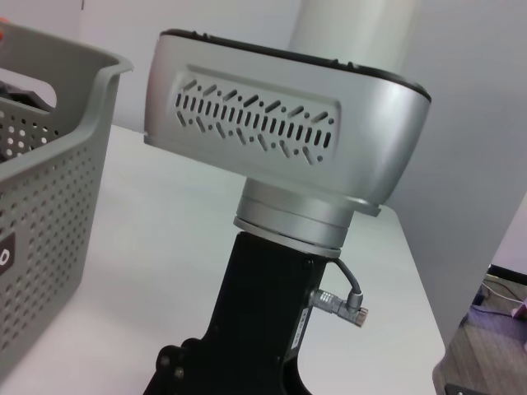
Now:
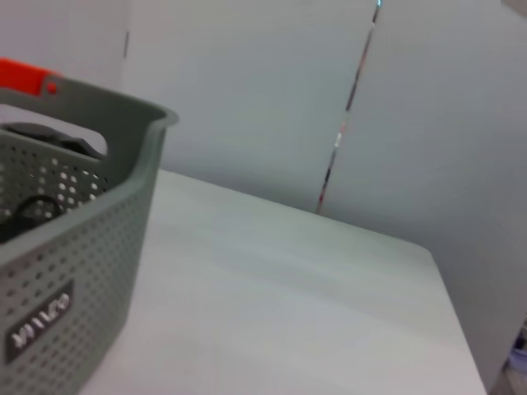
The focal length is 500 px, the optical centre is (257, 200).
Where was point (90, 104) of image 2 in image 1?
[36, 51]
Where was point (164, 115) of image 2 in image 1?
[116, 62]
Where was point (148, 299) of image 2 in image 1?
[106, 258]
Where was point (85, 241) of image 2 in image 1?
[26, 193]
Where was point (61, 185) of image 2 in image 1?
[9, 140]
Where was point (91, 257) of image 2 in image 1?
[35, 211]
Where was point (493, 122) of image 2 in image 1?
[460, 83]
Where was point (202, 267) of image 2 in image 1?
[164, 226]
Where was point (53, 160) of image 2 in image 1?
[0, 113]
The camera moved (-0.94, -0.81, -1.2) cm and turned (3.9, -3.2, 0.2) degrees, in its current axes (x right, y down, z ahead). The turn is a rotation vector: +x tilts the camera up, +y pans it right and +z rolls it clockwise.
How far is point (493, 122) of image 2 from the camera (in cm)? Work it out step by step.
Match in image 1: (460, 83)
Lens distortion: small
Corrected for the turn = (460, 83) rotated by (-3.9, 3.2, -0.2) degrees = (490, 115)
Shift in y = 115 − 122 = -7 px, too small to triangulate
Depth by eye ≈ 80.0 cm
